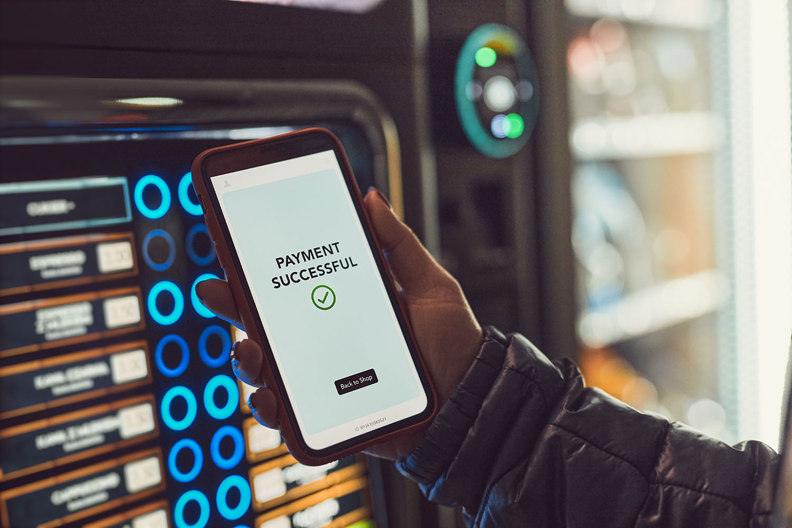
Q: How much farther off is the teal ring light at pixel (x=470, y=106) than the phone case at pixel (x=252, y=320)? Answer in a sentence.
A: From the camera, the teal ring light at pixel (x=470, y=106) is more distant than the phone case at pixel (x=252, y=320) by 159 millimeters.
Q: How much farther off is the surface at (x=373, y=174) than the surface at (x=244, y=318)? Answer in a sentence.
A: From the camera, the surface at (x=373, y=174) is more distant than the surface at (x=244, y=318) by 73 millimeters.
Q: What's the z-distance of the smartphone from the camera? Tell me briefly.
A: The smartphone sits 498 millimeters from the camera.
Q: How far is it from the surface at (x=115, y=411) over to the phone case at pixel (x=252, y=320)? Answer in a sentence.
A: The distance separating the surface at (x=115, y=411) and the phone case at pixel (x=252, y=320) is roughly 73 millimeters.
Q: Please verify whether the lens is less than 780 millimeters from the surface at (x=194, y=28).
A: Yes.
